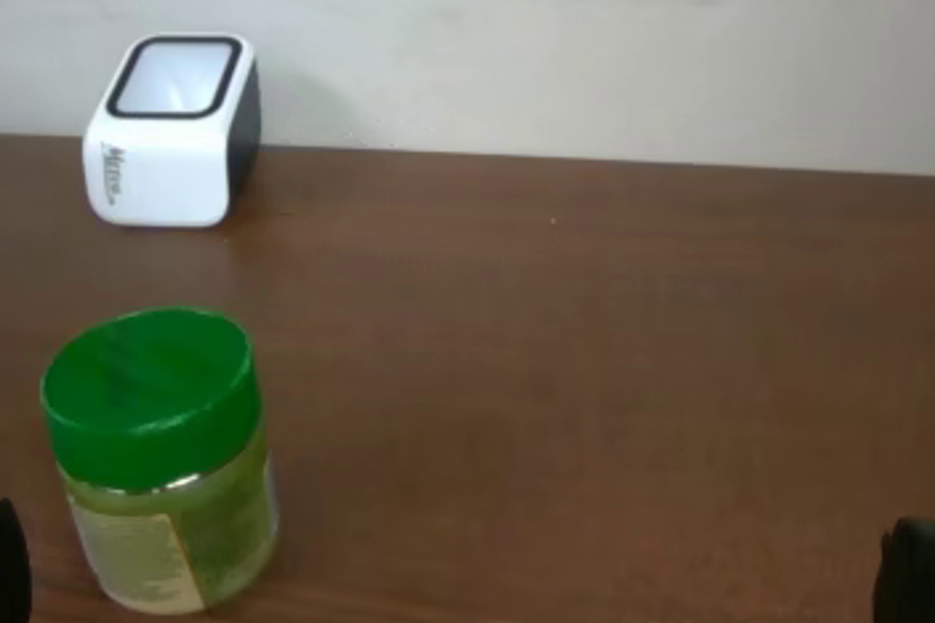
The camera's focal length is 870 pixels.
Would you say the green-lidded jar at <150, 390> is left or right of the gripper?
left

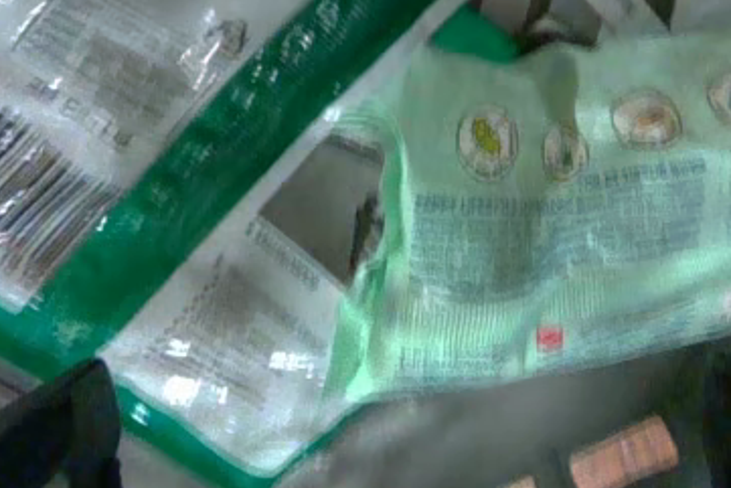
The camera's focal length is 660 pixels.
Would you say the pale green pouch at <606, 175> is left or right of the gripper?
right

